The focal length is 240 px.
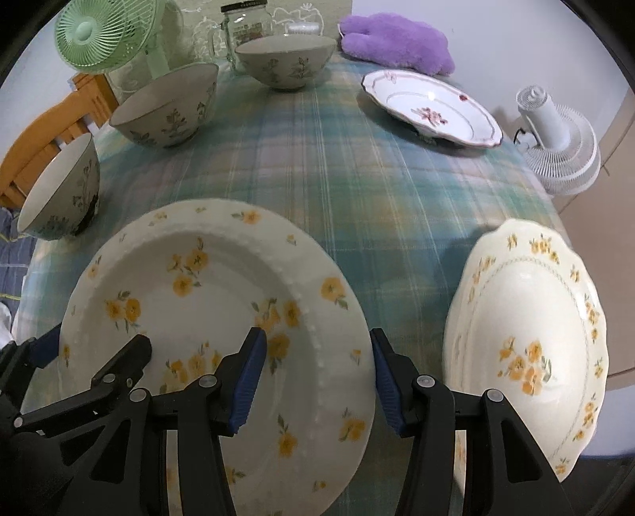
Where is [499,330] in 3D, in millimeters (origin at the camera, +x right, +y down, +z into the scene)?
(128, 41, 131)

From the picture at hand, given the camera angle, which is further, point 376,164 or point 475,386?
point 376,164

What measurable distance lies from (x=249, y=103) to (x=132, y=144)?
0.551ft

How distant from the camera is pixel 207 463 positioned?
0.043 m

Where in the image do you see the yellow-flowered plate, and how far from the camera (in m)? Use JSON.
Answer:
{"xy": [222, 317], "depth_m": 0.132}

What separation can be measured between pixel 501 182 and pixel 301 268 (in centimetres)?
24.3

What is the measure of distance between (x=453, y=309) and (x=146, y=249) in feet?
0.594

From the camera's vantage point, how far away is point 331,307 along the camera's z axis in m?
0.110

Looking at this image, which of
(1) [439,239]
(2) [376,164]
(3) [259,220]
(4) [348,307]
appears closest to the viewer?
(4) [348,307]

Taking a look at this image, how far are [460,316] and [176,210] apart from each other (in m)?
0.177

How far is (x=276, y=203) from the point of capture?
176 mm

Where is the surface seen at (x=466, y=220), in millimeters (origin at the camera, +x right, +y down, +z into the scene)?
(126, -43, 173)

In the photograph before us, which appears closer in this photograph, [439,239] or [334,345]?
[334,345]

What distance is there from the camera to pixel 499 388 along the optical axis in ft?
0.385

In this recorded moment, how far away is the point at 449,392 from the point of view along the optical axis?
6.7 cm

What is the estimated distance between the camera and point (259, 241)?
0.414 ft

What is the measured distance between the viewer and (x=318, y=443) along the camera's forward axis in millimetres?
83

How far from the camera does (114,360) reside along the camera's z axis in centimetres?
8.5
